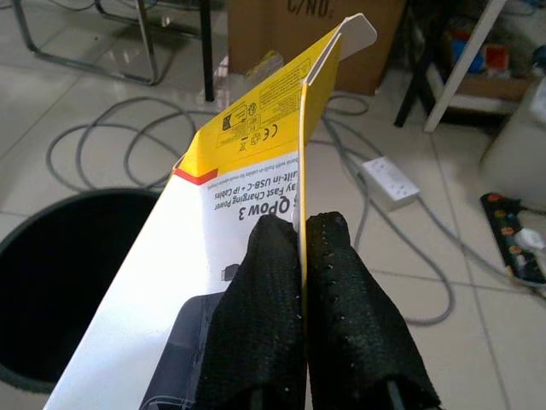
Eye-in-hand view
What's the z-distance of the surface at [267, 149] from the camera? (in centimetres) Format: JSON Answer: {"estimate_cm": 14.0}
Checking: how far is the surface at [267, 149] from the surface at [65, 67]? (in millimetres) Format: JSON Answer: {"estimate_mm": 1251}
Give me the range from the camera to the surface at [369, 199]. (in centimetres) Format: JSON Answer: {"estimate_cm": 85.4}
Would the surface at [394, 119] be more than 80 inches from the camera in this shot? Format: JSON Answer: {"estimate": false}
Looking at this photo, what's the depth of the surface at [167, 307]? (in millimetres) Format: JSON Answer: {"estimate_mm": 128}
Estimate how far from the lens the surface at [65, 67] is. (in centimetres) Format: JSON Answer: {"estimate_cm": 111.2}
